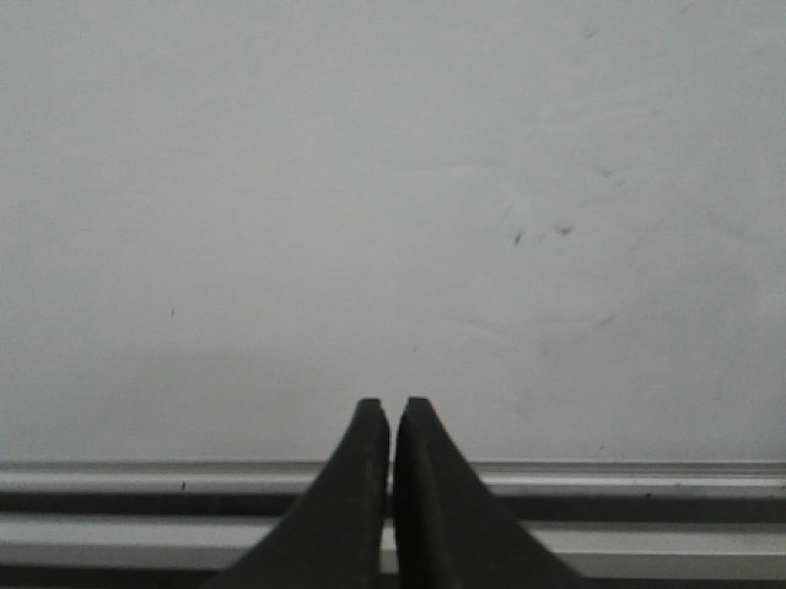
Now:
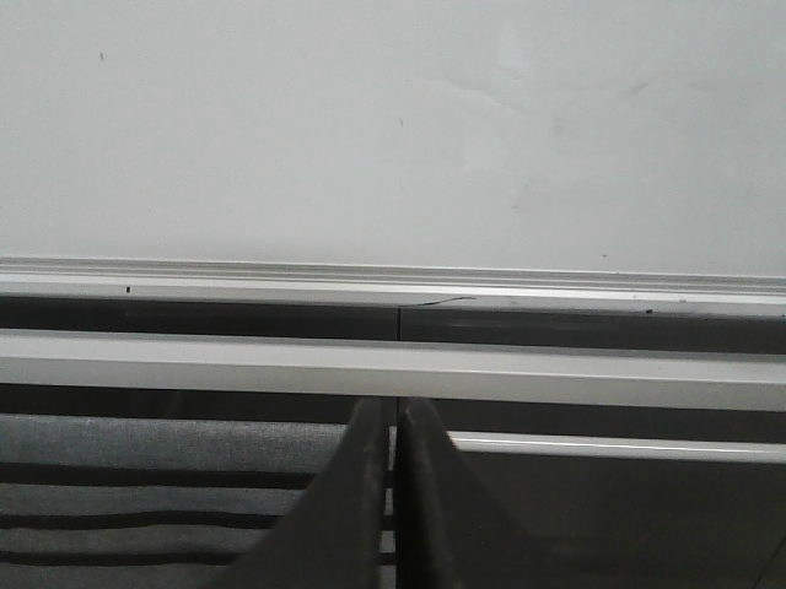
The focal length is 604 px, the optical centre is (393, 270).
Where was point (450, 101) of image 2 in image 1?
[453, 331]
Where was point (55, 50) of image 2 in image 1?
[133, 307]
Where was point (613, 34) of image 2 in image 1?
[582, 282]
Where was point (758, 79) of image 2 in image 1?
[710, 310]
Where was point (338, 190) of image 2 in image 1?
hidden
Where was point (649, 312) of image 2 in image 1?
[648, 495]
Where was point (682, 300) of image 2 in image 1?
[676, 484]
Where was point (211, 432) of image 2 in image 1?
out of view
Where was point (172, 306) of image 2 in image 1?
[219, 499]
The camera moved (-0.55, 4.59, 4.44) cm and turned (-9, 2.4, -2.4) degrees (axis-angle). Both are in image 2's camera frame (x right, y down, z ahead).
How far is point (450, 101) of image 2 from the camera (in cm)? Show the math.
Match in image 1: (453, 331)
Lens distortion: small
Without the rotation = (453, 331) rotated by (9, -2.4, 2.4) degrees = (427, 238)
Parallax in y = 238 − 101 = 137 px
Pixels from centre = 238 − 270 = -32 px
Depth = (focal length × move down − pixels from centre × move ahead) ÷ parallax = (604 × 4.59 − (-32) × 4.44) ÷ 137 = (2772.36 − (-142.08)) ÷ 137 = 2914.44 ÷ 137 = 21.3 cm
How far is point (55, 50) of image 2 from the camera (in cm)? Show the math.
Match in image 1: (133, 307)
Lens distortion: small
Without the rotation = (133, 307) rotated by (9, -2.4, 2.4) degrees = (102, 200)
Parallax in y = 200 − 50 = 150 px
Pixels from centre = 200 − 270 = -70 px
Depth = (focal length × move down − pixels from centre × move ahead) ÷ parallax = (604 × 4.59 − (-70) × 4.44) ÷ 150 = (2772.36 − (-310.8)) ÷ 150 = 3083.16 ÷ 150 = 20.6 cm
